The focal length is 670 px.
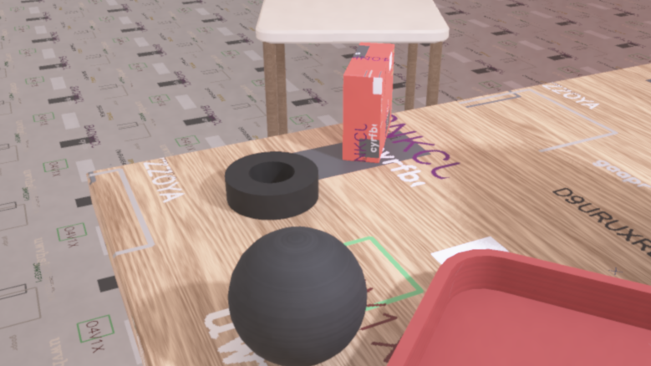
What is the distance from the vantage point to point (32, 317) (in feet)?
4.412

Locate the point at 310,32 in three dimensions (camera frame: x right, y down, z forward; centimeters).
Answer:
(-3.3, -33.4, 148.2)

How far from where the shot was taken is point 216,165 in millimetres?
512

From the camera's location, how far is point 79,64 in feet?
8.769

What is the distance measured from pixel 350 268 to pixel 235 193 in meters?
0.160

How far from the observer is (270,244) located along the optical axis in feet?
1.001

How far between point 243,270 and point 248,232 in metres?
0.128

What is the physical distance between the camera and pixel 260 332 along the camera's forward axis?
29.5 centimetres

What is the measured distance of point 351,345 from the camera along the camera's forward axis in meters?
0.339

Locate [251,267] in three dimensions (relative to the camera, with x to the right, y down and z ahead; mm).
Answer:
(-33, 38, 300)

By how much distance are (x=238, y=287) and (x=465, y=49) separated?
8.791 feet

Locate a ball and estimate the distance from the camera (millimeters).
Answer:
(297, 297), 289 millimeters

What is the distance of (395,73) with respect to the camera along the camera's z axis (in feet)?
8.440

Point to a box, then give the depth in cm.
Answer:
[367,102], 49.2 cm

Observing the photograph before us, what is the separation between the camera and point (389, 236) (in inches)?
16.76
